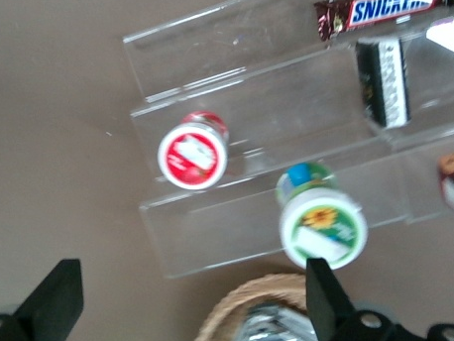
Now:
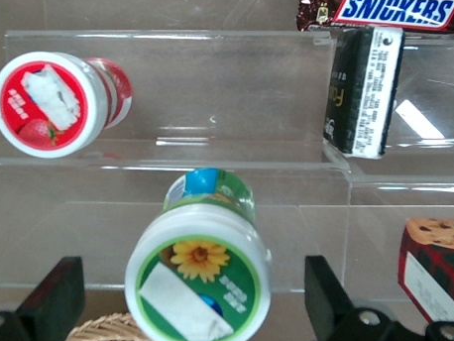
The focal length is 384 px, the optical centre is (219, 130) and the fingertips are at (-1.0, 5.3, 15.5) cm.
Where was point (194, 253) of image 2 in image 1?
[316, 216]
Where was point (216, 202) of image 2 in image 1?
[317, 185]
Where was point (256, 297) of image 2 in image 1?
[356, 229]
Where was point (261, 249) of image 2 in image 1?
[353, 204]
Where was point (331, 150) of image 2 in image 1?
[374, 124]
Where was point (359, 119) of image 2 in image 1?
[386, 104]
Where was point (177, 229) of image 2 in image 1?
[304, 207]
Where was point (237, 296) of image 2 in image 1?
[346, 231]
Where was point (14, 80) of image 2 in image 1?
[170, 149]
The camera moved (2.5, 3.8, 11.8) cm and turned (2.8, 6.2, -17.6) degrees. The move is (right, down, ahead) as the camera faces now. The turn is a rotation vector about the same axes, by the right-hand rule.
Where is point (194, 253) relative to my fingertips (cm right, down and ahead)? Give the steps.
Match in image 1: (316, 216)
Lens distortion: too large to triangulate
Estimated depth ~ 13.6 cm
Right of the camera = (x - centre x) * depth / focal length = (194 - 219) * 13.6 / 384 = -0.9 cm
Down from the camera = (y - centre y) * depth / focal length = (253 - 130) * 13.6 / 384 = 4.4 cm
From the fingertips = (right, down, depth) - fingertips = (-0.9, 4.4, 13.6) - (-1.0, 5.3, 15.5) = (0.1, -0.9, -1.9) cm
Between the fingers? maybe
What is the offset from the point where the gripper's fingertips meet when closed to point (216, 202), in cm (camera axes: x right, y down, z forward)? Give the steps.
Match in image 1: (317, 185)
Lens distortion: small
With the camera's turn undone = (317, 185) rotated by (-2.8, -6.2, 17.6) degrees = (251, 223)
Shift in x = 251 - 216 = 35 px
Pixels from centre = 251 - 219 = 32 px
Depth = (focal length * move right - pixels from centre * move ahead) / shift = (384 * 2.5 - 32 * 11.8) / 35 = (960 - 377.6) / 35 = 582.4 / 35 = 16.6 cm
Right of the camera = (x - centre x) * depth / focal length = (216 - 219) * 16.6 / 384 = -0.1 cm
Down from the camera = (y - centre y) * depth / focal length = (202 - 130) * 16.6 / 384 = 3.1 cm
From the fingertips = (right, down, depth) - fingertips = (-0.1, 3.1, 16.6) - (-1.0, 5.3, 15.5) = (0.9, -2.2, 1.1) cm
Between the fingers? no
